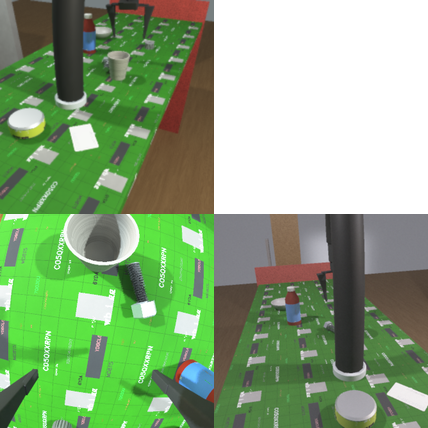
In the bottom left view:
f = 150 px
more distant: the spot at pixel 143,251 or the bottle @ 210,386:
the spot at pixel 143,251
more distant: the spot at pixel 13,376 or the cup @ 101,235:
the spot at pixel 13,376
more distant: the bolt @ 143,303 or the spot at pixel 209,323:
the spot at pixel 209,323
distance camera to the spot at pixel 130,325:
216 millimetres
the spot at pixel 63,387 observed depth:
217 millimetres
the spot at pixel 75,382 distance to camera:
218 millimetres
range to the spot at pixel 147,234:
201 millimetres
